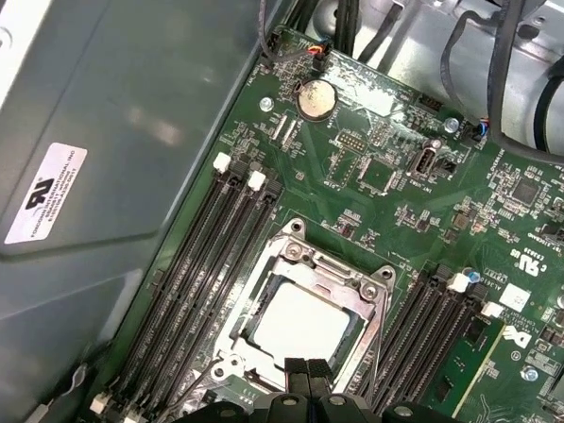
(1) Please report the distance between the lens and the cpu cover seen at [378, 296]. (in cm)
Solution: 20 centimeters.
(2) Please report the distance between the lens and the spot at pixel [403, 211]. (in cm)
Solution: 20 centimeters.
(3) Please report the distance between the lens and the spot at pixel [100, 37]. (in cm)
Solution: 9 centimeters.
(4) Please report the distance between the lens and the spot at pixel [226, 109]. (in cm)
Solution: 20 centimeters.
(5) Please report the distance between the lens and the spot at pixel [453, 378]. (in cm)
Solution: 19 centimeters.
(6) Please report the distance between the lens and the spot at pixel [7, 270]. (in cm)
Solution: 10 centimeters.
